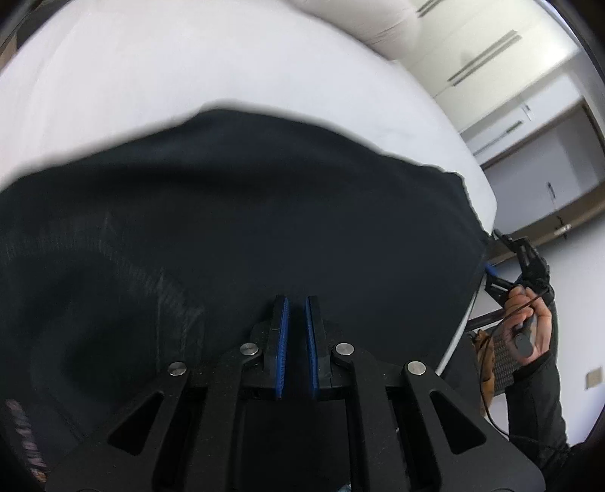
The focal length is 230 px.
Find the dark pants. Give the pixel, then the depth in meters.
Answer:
(242, 212), 0.129 meters

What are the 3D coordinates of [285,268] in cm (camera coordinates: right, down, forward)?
(-0.6, 1.2, 13.1)

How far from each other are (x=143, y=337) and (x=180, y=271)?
0.040 meters

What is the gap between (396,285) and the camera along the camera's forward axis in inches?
6.13

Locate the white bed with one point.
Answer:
[189, 68]

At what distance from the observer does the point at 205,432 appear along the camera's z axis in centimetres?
4.0

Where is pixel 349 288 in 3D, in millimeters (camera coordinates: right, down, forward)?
(33, 26, 142)

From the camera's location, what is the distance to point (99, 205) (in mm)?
95

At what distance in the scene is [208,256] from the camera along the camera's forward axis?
0.115 m

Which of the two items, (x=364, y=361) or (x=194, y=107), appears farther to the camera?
(x=194, y=107)

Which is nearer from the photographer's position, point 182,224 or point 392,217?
point 182,224

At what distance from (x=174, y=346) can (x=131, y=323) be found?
0.084 feet

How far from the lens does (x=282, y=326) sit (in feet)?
0.315

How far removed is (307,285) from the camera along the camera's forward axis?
132 mm

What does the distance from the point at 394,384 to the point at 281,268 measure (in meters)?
0.085

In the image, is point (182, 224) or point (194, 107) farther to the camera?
point (194, 107)

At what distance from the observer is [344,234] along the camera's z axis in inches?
6.04

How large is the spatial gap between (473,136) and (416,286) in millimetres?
2343

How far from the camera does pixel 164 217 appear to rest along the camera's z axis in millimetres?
111
